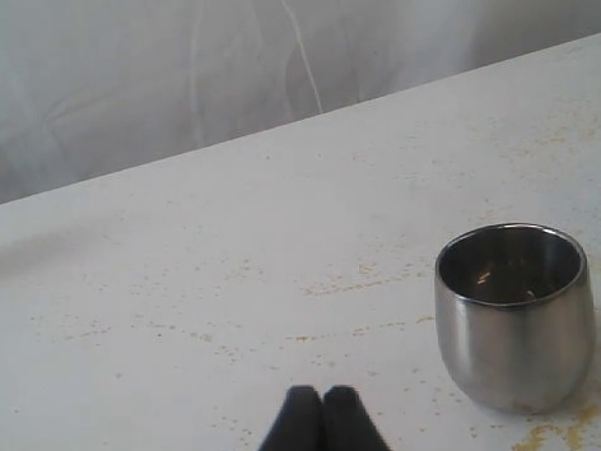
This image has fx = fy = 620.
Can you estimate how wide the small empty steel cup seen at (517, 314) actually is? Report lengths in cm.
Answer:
7.1 cm.
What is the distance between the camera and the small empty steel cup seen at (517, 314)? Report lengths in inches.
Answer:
10.7 in.
